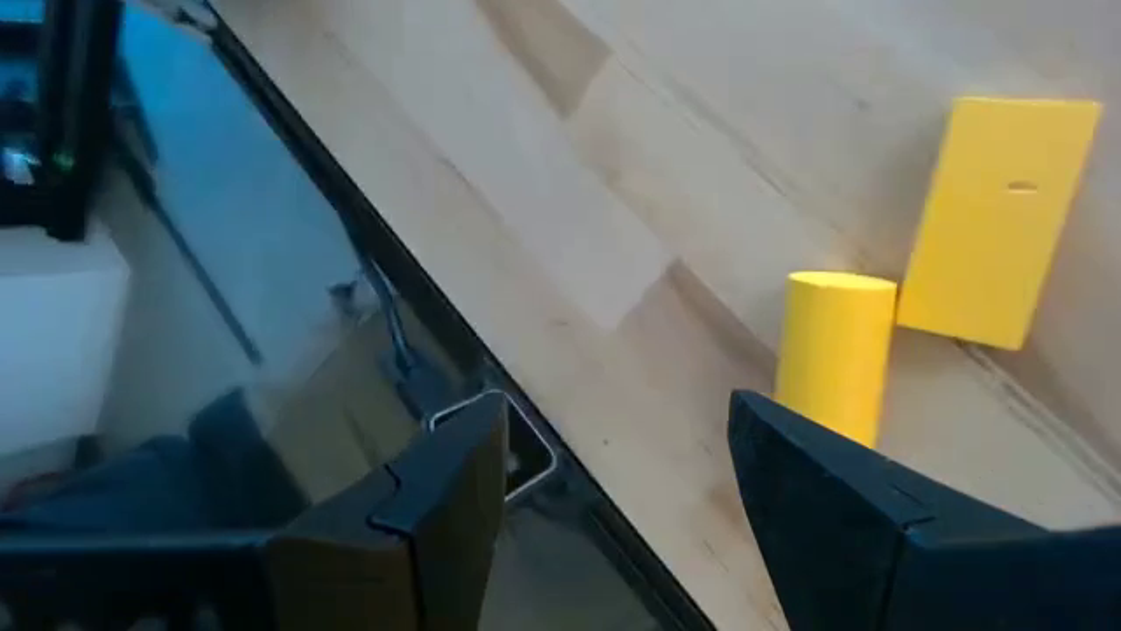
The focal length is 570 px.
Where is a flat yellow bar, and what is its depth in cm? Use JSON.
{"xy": [1004, 221], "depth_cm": 14.0}
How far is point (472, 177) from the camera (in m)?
0.251
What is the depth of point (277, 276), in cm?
34.9
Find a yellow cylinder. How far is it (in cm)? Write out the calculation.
Location: (838, 351)
Edges: (781, 349), (886, 364)
Size in the image = √((886 − 781)² + (364 − 349)²) = 106 px
Real size ≈ 2.9 cm
Depth = focal length × real size / size in the image = 570 × 2.9 / 106 = 15.6 cm
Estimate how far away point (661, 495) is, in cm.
22.5
